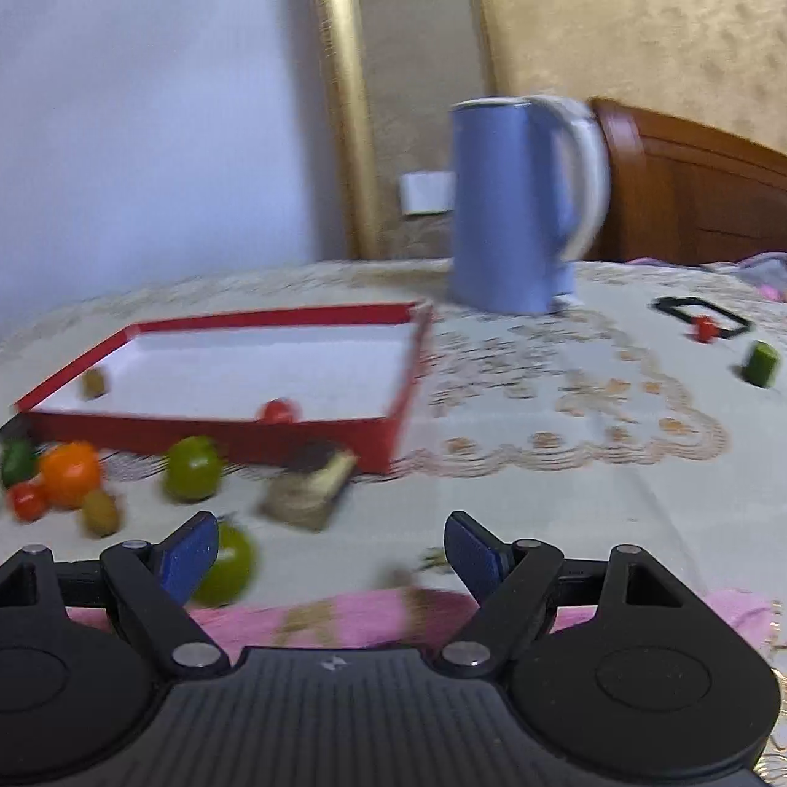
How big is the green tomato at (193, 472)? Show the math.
Actual size ≈ 3.5 cm
Opposite edges: (190, 501), (197, 436)
Size in the image = √((197 - 190)² + (501 - 436)²) = 65 px
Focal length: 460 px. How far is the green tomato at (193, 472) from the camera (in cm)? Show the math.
Depth = focal length · actual size / size in the image = 460 · 3.5 / 65 = 24.8 cm
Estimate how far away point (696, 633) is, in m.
0.05
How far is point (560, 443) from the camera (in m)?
0.24
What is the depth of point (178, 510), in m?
0.24
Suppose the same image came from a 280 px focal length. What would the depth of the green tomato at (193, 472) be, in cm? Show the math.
Depth = focal length · actual size / size in the image = 280 · 3.5 / 65 = 15.1 cm
